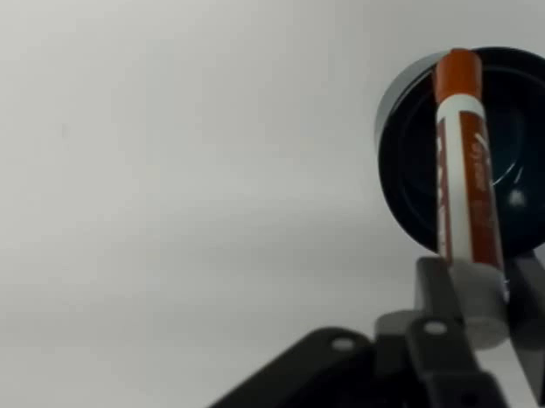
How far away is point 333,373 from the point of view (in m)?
0.110

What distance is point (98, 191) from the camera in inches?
15.92

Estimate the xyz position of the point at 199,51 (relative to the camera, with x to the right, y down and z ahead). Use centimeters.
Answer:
(-4.1, -8.7, 37.8)

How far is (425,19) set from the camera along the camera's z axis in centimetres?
36.3

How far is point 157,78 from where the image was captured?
384 mm

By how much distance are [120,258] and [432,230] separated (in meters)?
0.204

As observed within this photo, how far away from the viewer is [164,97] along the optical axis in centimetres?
38.7

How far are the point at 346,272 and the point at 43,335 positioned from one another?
0.653ft

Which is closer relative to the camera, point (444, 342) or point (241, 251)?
point (444, 342)

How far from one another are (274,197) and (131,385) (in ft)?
0.530

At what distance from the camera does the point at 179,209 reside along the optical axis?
40.4 centimetres

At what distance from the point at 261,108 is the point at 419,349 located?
0.282 m

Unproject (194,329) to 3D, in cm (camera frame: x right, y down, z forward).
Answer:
(-5.0, 8.2, 42.5)

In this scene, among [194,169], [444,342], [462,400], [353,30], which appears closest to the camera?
[462,400]

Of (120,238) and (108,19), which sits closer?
(108,19)

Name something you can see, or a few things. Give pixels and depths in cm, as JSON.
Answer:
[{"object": "marker", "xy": [465, 176], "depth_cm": 19.0}]

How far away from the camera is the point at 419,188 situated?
1.060 ft

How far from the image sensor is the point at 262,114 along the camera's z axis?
385 mm
